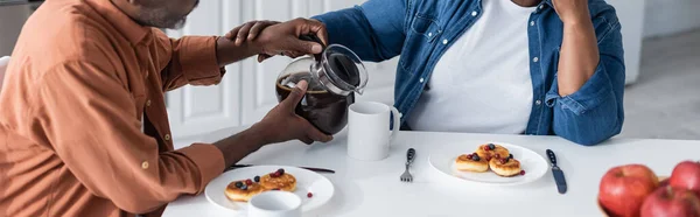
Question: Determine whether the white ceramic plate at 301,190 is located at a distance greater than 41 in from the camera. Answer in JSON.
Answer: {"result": true}

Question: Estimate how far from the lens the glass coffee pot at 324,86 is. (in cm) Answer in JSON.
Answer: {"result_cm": 277}

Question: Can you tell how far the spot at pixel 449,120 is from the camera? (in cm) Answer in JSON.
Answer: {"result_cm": 320}

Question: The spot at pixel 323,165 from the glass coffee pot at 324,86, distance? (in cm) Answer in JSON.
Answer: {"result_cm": 16}

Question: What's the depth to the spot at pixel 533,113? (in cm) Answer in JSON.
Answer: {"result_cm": 312}

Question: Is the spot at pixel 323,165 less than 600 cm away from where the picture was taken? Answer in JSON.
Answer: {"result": true}

